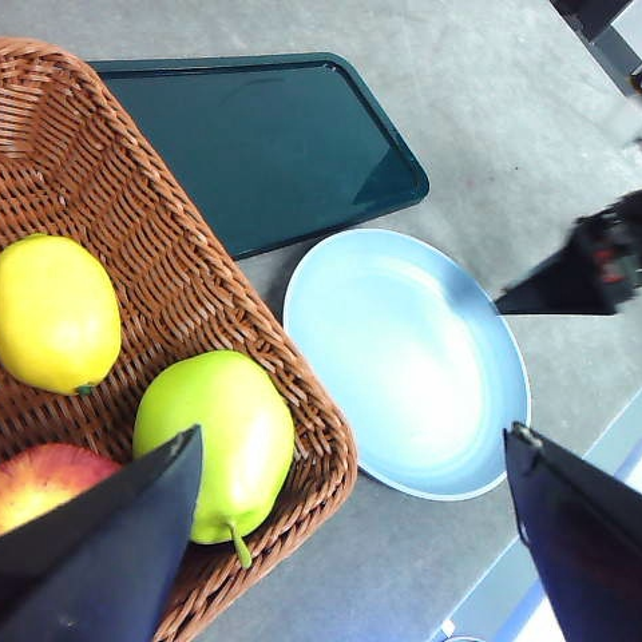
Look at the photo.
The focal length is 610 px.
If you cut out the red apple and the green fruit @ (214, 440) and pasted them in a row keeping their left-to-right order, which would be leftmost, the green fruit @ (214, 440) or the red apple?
The red apple.
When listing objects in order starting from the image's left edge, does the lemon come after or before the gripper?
Before.
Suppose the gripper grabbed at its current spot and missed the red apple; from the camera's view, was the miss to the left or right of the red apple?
Right.
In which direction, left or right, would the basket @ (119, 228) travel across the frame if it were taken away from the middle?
Left.
